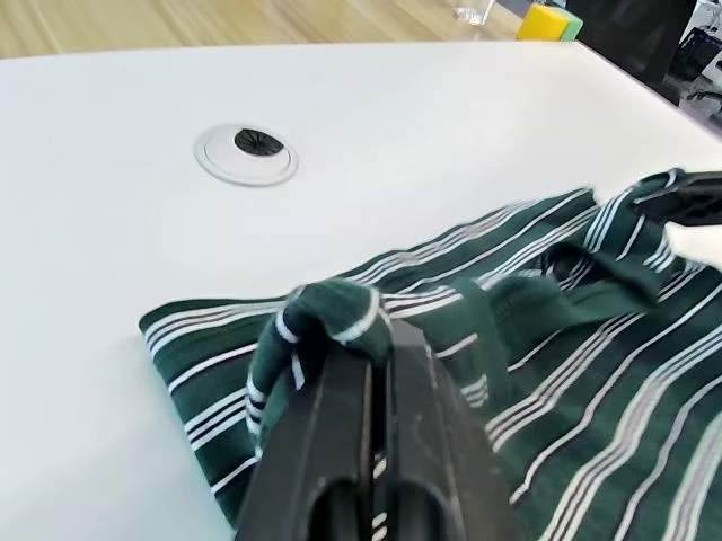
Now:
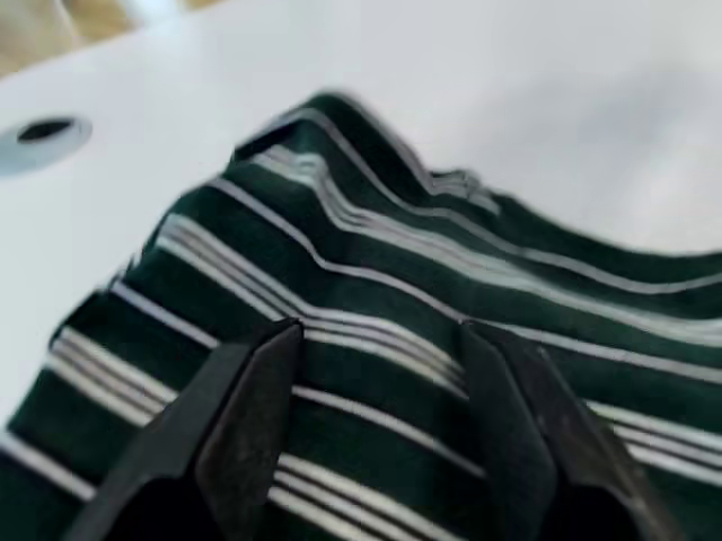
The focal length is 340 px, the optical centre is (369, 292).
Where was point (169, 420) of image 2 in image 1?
on the gripper
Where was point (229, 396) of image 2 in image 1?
on the gripper
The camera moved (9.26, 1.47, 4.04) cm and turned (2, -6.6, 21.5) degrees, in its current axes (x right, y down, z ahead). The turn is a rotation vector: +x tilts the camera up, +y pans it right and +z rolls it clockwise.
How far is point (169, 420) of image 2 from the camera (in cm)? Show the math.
Same point in image 1: it moves with the camera, so can't triangulate
Estimated depth ~ 5.8 cm
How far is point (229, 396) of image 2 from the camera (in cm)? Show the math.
Same point in image 1: it moves with the camera, so can't triangulate
Estimated depth ~ 6.2 cm
